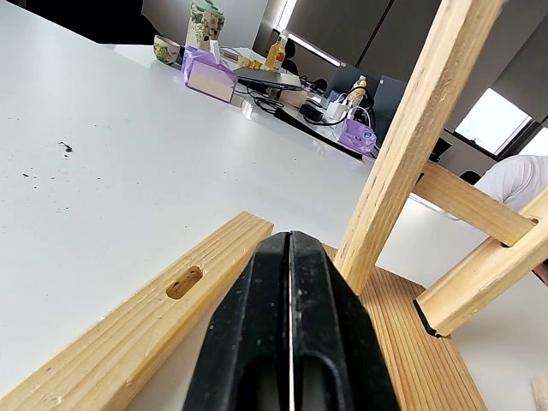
Pixel (x=5, y=201) is how far from the camera? 16.7 centimeters
By what amount is pixel (x=121, y=223) deeper than pixel (x=288, y=241)? 10.3 centimeters
How far away does pixel (x=145, y=133) sit from the point where this was shot? 31.8 centimeters
Can you tell me whether pixel (x=106, y=347) or pixel (x=75, y=300) is closer to the camera? pixel (x=106, y=347)
Would you say pixel (x=495, y=296) sits under 8 centimeters away from the camera? nope
